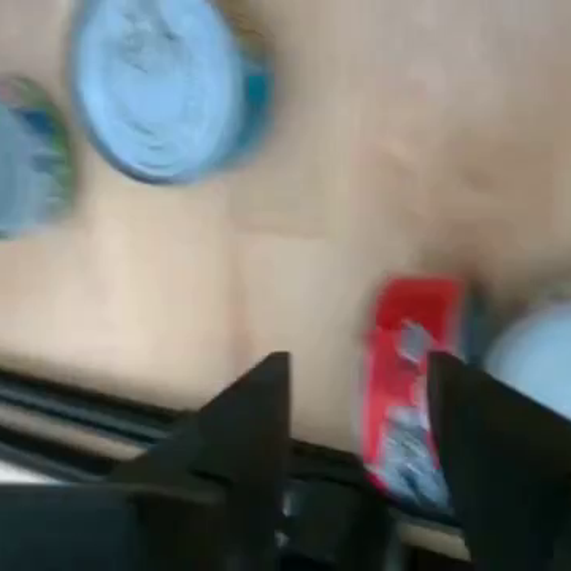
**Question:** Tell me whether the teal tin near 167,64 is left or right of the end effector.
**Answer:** left

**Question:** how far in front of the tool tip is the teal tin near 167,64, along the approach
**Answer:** 12.9 centimetres

